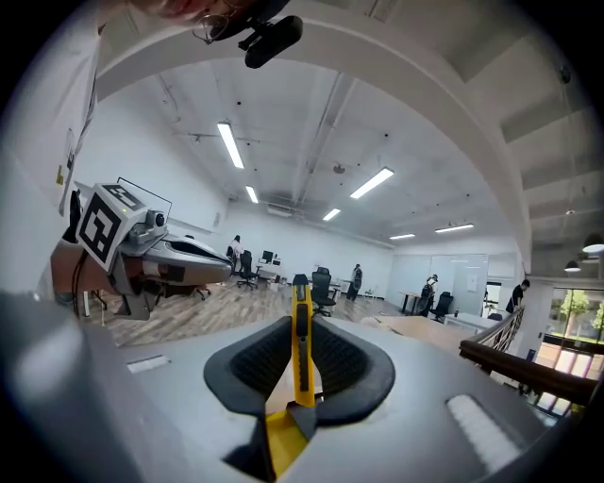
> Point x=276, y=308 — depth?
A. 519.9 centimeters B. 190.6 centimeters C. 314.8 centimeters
C
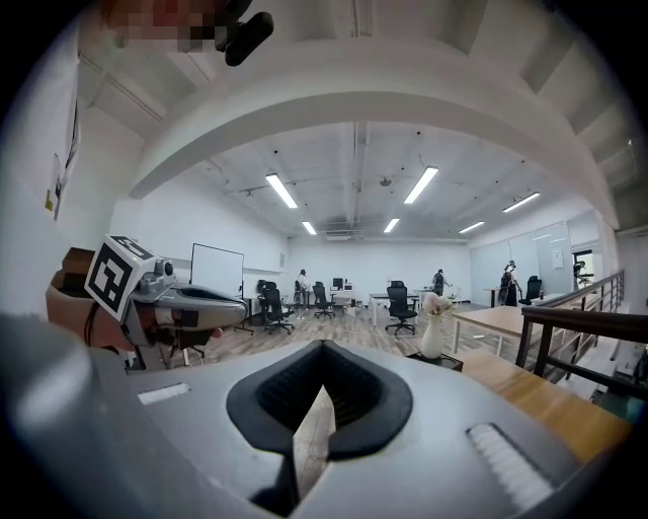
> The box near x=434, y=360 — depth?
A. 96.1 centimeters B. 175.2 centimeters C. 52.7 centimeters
C
